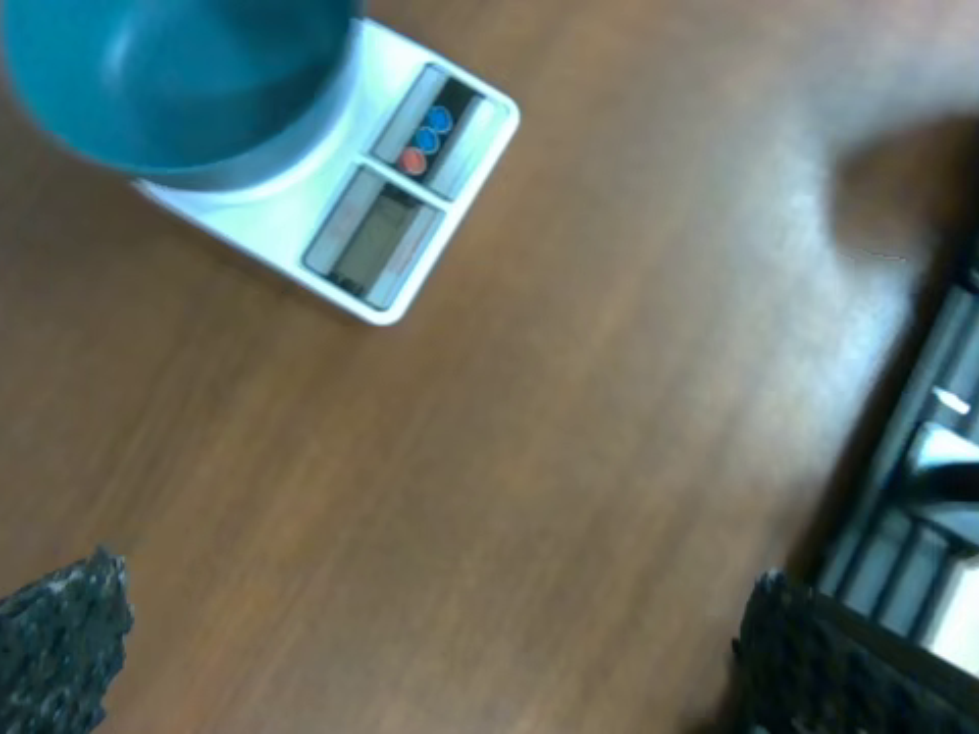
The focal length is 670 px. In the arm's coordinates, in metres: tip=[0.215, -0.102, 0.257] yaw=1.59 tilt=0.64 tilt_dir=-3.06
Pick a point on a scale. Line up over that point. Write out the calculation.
Scale: at (347, 223)
Where the gripper would land: (467, 518)
Error right in the picture ≈ -0.066 m
Error up in the picture ≈ 0.160 m
Picture right, in the arm's axes = (cos(yaw), sin(yaw)) = (cos(1.59), sin(1.59)) = (-0.019, 1.000)
Picture up, in the arm's axes = (-sin(yaw), cos(yaw)) = (-1.000, -0.019)
Move = error right × picture right + error up × picture up = -0.066 × (-0.019, 1.000) + 0.160 × (-1.000, -0.019) = (-0.159, -0.069) m
Goal = tip + move = (0.215, -0.102) + (-0.159, -0.069) = (0.056, -0.171) m
Length of the move = √((-0.159)² + (-0.069)²) = 0.173 m
Lined up already (within 0.02 m)? 0.173 ≥ 0.02, so no
